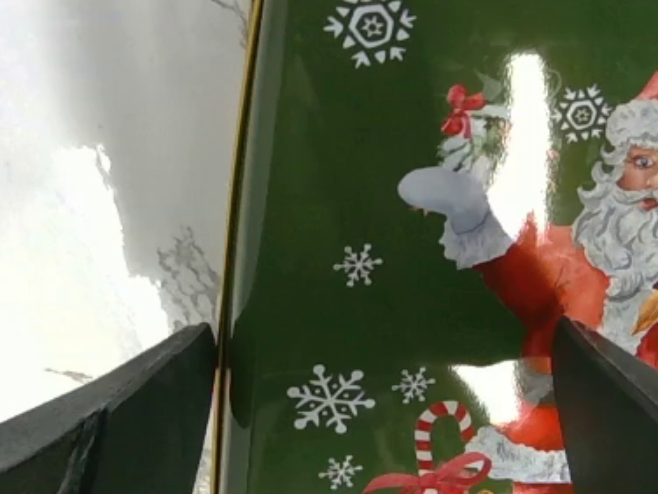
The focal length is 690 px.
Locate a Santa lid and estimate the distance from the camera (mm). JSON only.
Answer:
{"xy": [552, 177], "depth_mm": 133}

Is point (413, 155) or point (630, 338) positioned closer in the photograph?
point (413, 155)

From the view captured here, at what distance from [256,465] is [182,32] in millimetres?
105

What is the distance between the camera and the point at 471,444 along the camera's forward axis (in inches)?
6.03

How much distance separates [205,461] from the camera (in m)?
0.216

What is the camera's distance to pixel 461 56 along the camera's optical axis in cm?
12.3

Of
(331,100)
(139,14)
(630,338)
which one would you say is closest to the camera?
(331,100)

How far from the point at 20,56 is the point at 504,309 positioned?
12.9 cm

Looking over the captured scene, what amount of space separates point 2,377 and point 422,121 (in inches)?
5.62

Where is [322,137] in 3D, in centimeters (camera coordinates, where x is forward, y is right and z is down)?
(12.5, -0.1, -2.0)

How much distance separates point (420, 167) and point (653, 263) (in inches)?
2.29

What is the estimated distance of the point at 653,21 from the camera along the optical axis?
0.125 meters

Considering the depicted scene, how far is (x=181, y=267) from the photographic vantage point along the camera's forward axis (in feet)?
0.639

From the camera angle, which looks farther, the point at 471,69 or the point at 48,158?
the point at 48,158

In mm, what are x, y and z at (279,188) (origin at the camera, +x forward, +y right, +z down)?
(127, -9, -11)

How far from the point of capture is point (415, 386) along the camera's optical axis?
5.72 inches

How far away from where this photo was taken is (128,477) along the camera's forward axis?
10.1cm

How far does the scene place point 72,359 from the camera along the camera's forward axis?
19.9 centimetres
